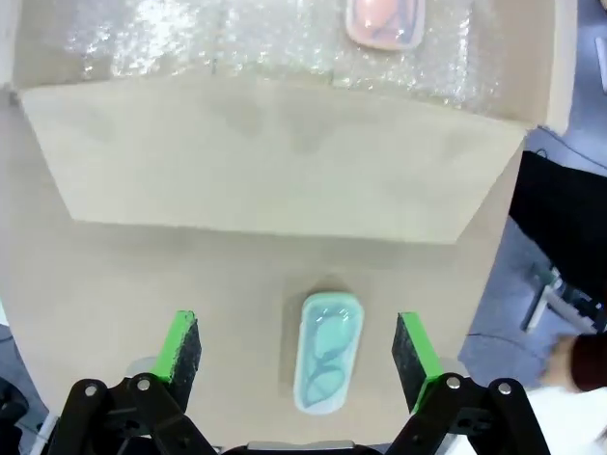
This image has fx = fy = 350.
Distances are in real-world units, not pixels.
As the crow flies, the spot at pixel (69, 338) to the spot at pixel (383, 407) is 42 centimetres.
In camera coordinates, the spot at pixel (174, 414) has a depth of 8 centimetres.
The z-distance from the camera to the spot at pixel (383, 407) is 42 centimetres.
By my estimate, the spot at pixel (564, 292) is 138 centimetres from the camera.
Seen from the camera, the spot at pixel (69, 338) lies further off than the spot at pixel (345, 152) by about 13 centimetres.
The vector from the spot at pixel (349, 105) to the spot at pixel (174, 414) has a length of 18 centimetres.
